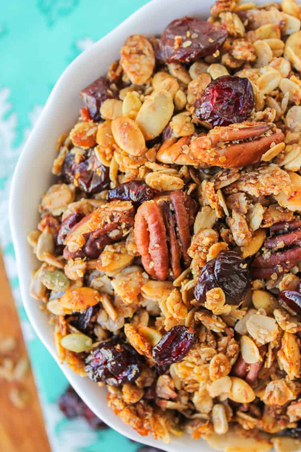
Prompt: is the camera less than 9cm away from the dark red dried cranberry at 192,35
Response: nope

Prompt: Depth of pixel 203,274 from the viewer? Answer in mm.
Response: around 206mm

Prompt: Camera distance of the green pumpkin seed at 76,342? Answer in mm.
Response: around 226mm

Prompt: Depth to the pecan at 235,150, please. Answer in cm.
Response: around 20cm

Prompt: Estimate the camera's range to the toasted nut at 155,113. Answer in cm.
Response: around 22cm

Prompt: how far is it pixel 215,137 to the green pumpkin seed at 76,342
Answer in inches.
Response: around 3in

